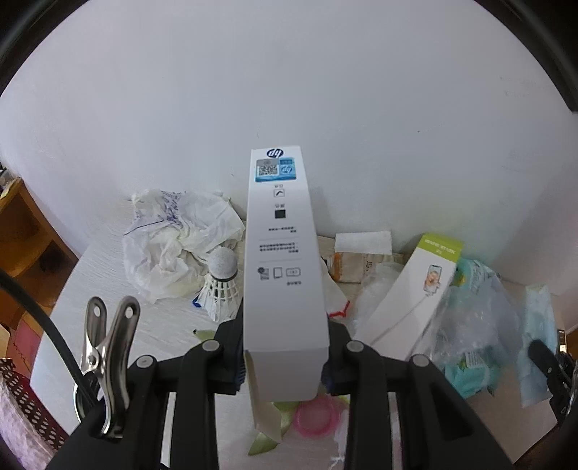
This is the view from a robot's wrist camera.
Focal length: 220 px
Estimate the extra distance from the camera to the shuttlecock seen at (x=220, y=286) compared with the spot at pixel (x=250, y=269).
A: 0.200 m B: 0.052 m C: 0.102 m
C: 0.102 m
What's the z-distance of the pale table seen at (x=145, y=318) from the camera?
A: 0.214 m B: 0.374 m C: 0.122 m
A: 0.214 m
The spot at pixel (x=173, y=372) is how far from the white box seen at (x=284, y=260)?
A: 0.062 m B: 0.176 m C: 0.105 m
A: 0.062 m
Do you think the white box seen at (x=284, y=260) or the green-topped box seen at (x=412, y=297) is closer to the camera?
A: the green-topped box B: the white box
B: the white box
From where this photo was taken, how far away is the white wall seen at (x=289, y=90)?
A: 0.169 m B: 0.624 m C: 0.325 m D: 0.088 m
A: 0.169 m
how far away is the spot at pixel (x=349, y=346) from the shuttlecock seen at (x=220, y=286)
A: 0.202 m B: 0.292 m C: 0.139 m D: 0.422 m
C: 0.139 m
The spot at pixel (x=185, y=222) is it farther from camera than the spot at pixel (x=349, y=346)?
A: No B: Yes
B: Yes
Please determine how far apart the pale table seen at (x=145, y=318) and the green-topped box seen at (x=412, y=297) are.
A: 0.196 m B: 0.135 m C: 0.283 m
C: 0.283 m
